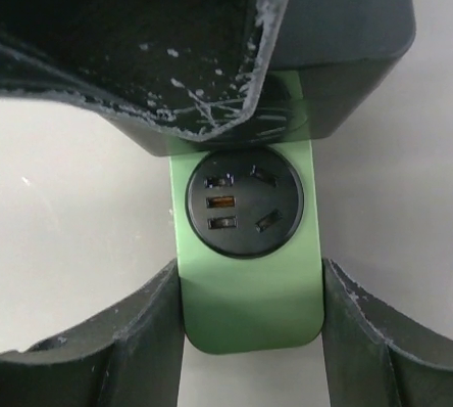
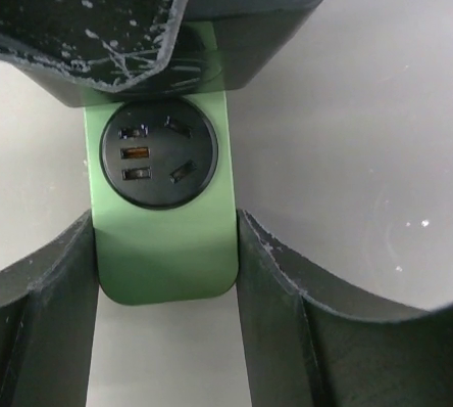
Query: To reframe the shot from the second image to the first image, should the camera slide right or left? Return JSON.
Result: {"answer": "left"}
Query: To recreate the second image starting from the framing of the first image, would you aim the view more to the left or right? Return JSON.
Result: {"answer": "right"}
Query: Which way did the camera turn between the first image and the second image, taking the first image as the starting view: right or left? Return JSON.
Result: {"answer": "right"}
